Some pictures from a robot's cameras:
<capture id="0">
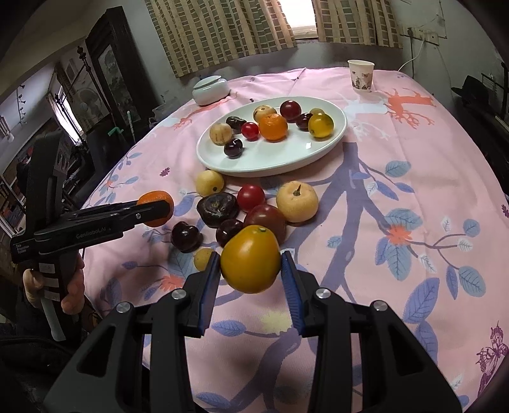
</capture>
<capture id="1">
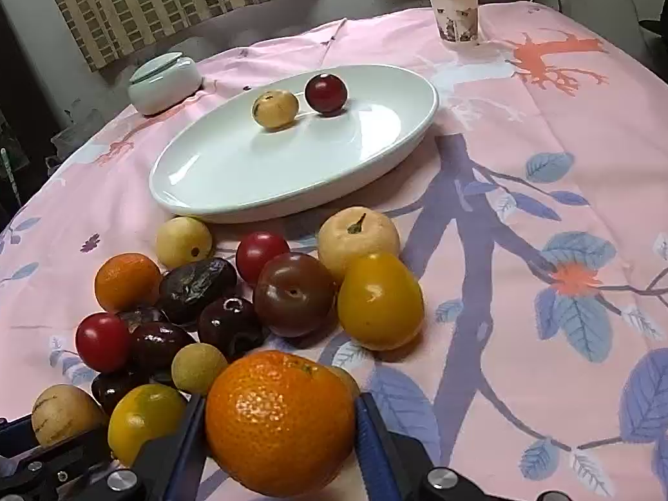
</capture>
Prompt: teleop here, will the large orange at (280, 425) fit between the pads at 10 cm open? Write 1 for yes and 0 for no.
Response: 1

